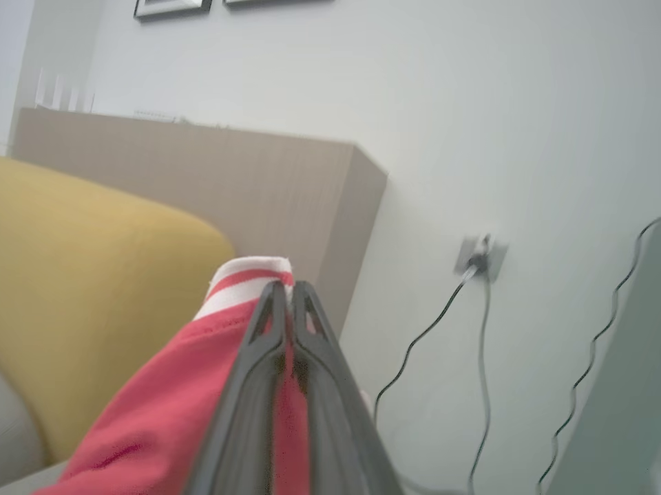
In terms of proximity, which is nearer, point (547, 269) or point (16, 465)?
point (16, 465)

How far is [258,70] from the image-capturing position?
109.0cm

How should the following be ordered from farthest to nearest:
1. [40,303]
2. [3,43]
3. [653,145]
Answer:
[3,43] > [653,145] > [40,303]

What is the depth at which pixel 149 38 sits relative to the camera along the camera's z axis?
1.322m

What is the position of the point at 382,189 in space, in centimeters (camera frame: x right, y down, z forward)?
(13.0, -14.7, 89.0)

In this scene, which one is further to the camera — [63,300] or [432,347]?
[432,347]

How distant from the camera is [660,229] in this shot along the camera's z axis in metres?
0.675

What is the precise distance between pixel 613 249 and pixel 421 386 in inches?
19.12

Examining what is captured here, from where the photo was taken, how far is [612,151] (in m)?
0.737

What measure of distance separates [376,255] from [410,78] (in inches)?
18.25

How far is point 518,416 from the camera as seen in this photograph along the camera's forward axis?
2.456ft

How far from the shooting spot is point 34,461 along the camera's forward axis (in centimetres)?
44.1

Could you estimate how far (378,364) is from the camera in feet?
2.845

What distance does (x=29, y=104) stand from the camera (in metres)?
1.267

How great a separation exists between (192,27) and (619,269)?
1.484 m

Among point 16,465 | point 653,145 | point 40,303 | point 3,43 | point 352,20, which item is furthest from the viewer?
point 3,43

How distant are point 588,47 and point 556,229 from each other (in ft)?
1.291

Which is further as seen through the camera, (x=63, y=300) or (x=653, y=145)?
(x=653, y=145)

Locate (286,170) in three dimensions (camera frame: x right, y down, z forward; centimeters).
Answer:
(-9.4, -16.6, 72.3)

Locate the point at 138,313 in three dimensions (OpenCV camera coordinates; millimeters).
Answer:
(-304, 105, 496)

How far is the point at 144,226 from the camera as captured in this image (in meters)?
0.539

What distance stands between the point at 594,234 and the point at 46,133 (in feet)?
5.570

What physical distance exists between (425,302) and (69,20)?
184.4cm
